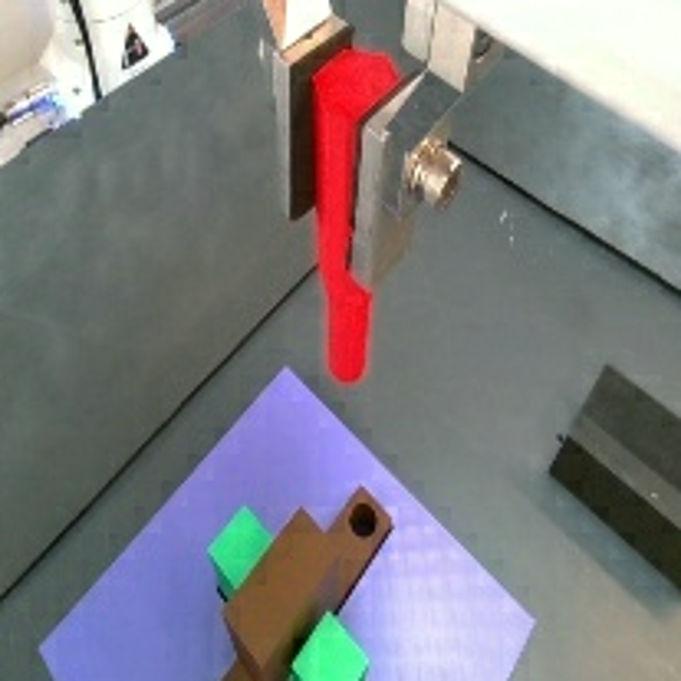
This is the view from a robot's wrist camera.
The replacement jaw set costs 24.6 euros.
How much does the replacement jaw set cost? The replacement jaw set costs 24.6 euros.
I need to know which of pixel (646, 330) and pixel (363, 554) is farther from the camera. Pixel (646, 330) is more distant.
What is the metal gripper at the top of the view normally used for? Grasping and holding objects
Please report how much more distance separates the camera from pixel (139, 113) than from the point seen at (301, 590). (in mm) It's 172 mm deeper.
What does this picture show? A metal gripper holds a red peg-like part above a purple board with brown and green pieces on it.
What's the camera's distance to pixel (93, 277) (mm)? Pixel (93, 277) sits about 421 mm away.
How much extra distance from the camera does pixel (176, 189) have compared with the purple board seen at (452, 597) (mm)? It's 110 mm farther away.
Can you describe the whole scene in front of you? My metal gripper jaws are holding a long red part with a rounded lower end over a dark grey surface. Below it is a purple board carrying a brown piece with a round hole, with green blocks on either side. A dark block sits off to the right, and part of some white equipment shows at the upper left.
